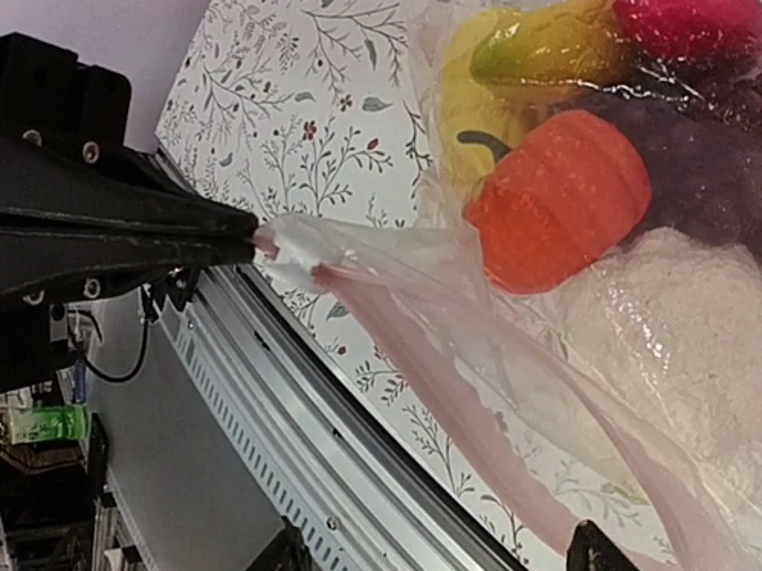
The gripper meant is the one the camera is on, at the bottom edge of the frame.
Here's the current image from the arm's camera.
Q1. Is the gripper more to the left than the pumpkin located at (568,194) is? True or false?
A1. true

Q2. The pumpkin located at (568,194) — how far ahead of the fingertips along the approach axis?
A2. 0.129 m

